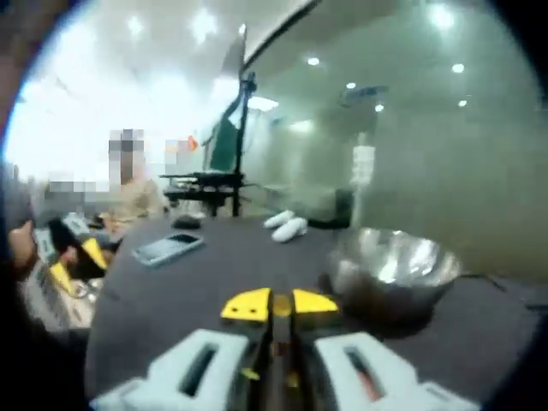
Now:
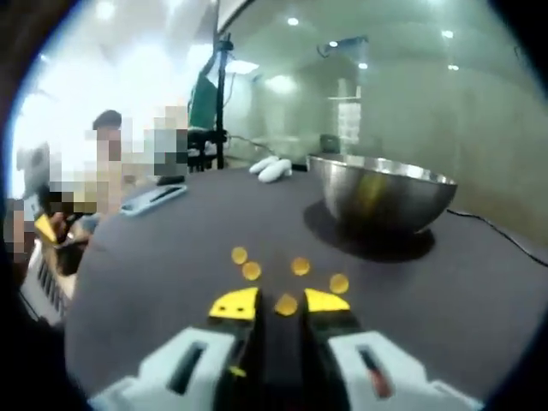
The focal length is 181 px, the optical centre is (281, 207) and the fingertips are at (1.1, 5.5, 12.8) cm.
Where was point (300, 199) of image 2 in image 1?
[314, 264]
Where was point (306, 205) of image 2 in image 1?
[319, 273]
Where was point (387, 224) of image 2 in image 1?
[393, 313]
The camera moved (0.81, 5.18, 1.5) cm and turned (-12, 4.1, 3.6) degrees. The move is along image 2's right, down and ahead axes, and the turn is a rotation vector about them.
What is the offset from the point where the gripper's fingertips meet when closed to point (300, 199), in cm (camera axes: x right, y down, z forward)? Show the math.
Same point in image 1: (314, 264)
Lens distortion: too large to triangulate
Depth ≈ 34.0 cm
Right of the camera ≈ 3.4 cm
Down from the camera ≈ -1.5 cm
Offset = (right, down, depth) - fingertips = (3.4, -1.5, 34.0) - (1.1, 5.5, 12.8) = (2.3, -7.0, 21.2) cm
Between the fingers? no
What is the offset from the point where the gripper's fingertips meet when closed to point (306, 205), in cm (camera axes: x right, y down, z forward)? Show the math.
Same point in image 1: (319, 273)
Lens distortion: too large to triangulate
Depth ≈ 31.0 cm
Right of the camera = (x - centre x) * depth / focal length = (306 - 281) * 31.0 / 181 = 4.3 cm
Down from the camera = (y - centre y) * depth / focal length = (205 - 207) * 31.0 / 181 = -0.3 cm
Offset = (right, down, depth) - fingertips = (4.3, -0.3, 31.0) - (1.1, 5.5, 12.8) = (3.2, -5.8, 18.2) cm
Between the fingers? no
